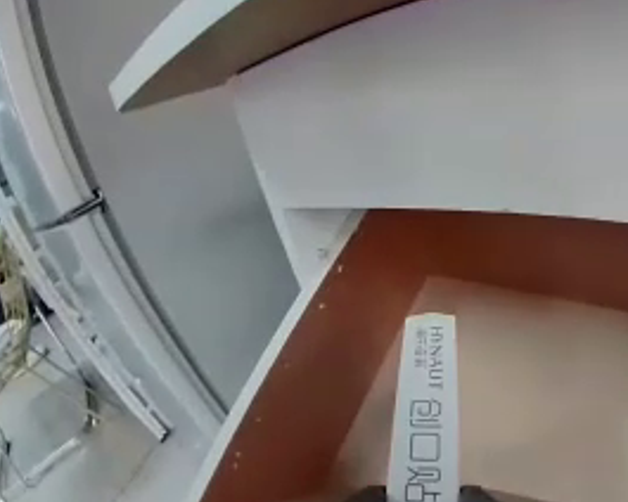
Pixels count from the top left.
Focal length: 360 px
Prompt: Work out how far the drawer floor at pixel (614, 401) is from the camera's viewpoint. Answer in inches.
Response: 6.0

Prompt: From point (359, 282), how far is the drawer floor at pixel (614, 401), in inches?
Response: 7.4

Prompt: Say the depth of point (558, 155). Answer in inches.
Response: 3.9

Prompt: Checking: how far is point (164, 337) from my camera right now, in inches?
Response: 20.3

